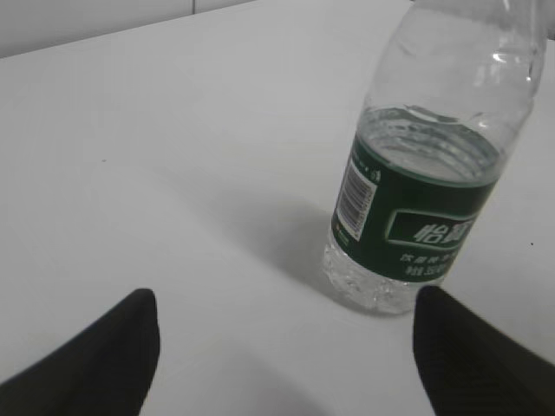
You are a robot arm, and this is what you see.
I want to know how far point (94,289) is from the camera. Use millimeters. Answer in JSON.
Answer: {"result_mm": 193}
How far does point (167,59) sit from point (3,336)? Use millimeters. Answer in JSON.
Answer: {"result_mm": 305}
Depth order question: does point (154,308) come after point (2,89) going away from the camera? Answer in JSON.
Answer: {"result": false}
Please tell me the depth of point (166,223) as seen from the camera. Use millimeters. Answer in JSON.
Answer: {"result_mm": 234}
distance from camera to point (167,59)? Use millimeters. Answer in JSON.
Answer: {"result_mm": 413}
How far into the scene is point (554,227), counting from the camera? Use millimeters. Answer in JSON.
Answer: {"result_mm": 282}
